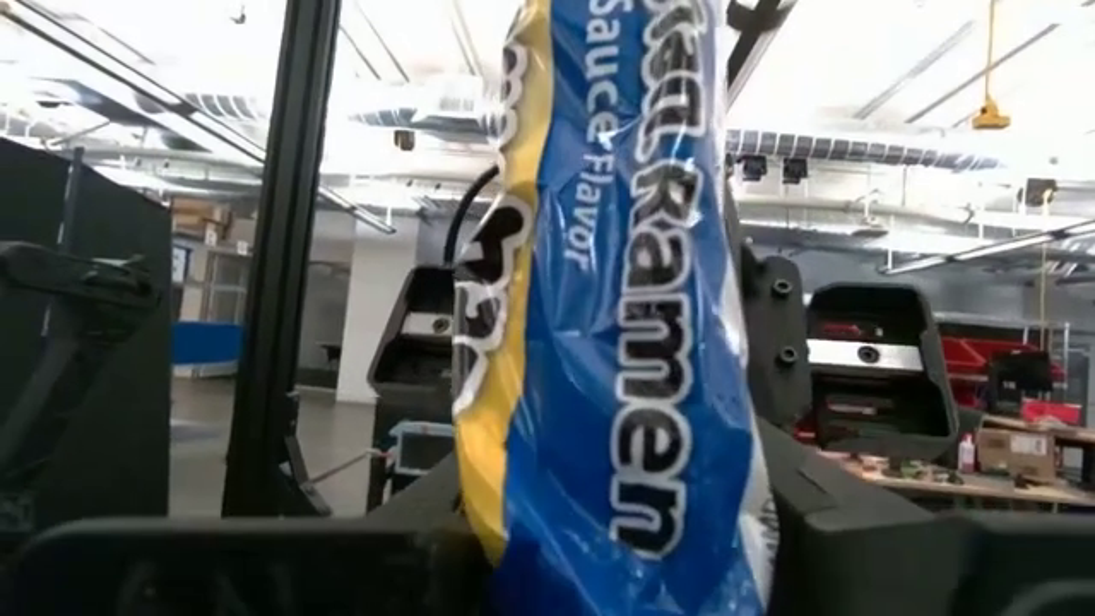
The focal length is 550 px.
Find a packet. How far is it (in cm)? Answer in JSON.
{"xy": [618, 325], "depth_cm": 5.7}
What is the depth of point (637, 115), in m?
0.06
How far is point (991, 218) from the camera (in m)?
4.26
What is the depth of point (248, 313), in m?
0.45
